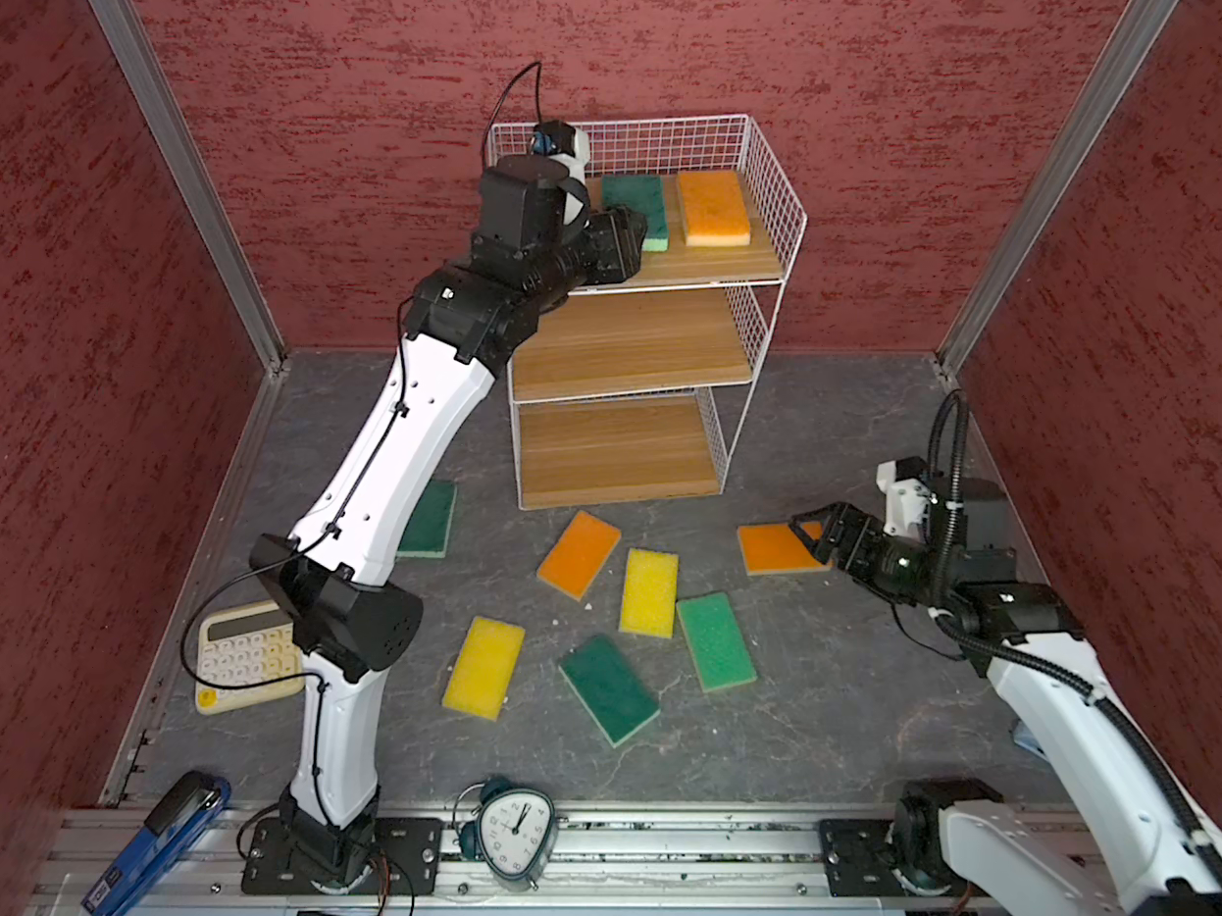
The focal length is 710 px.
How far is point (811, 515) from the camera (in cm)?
77.4
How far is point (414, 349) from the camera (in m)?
0.526
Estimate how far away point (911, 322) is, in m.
1.215
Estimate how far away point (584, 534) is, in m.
0.998
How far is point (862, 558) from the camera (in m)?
0.719
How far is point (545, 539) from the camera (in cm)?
101.0
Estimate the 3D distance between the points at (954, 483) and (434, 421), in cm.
44.3
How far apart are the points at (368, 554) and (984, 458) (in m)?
1.052
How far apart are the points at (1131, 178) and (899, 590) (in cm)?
61.4
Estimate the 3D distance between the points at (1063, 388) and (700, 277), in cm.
61.1
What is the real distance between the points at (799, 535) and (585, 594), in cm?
31.0
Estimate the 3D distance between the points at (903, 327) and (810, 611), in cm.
56.0
